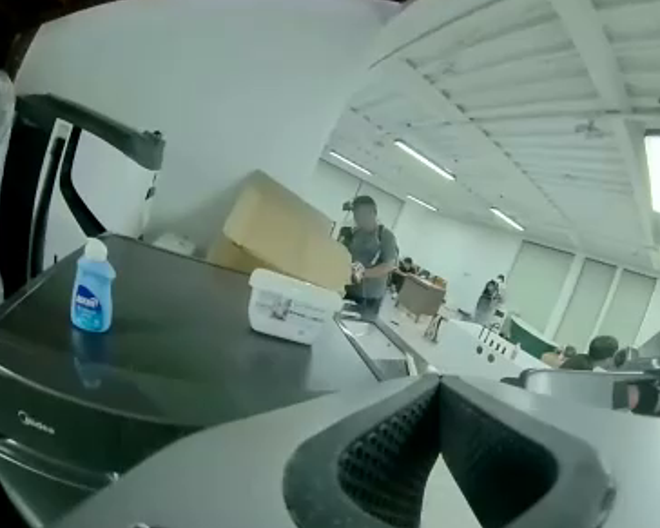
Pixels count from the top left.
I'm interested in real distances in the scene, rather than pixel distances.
As the crow flies, the point at x=285, y=182 to the point at x=539, y=196 is 3.8 m.
Taking depth into account, the point at x=407, y=218 and the point at x=432, y=102 are 3.7 m apart.
The point at x=432, y=102 sits 2.4 m from the camera.
The estimated distance from the point at x=611, y=78 to the point at x=321, y=267 is 1.9 m.
In this image, the depth of the point at x=611, y=78 is roughly 0.8 m.
Looking through the camera, the point at x=407, y=218 is about 6.0 m away.
From where the picture was taken, the point at x=321, y=267 is about 1.2 m away.
